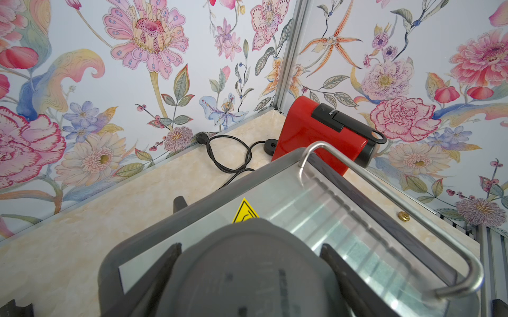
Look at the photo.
Quick check: fingertips to the red appliance at column 314, row 122, along the approach axis, how far? (Unit: m) Reply in plain English.
I'd say 0.329 m.
Should you shift left or right to be lined up with the red appliance at column 314, row 122? Reply in plain English.
Should be right.
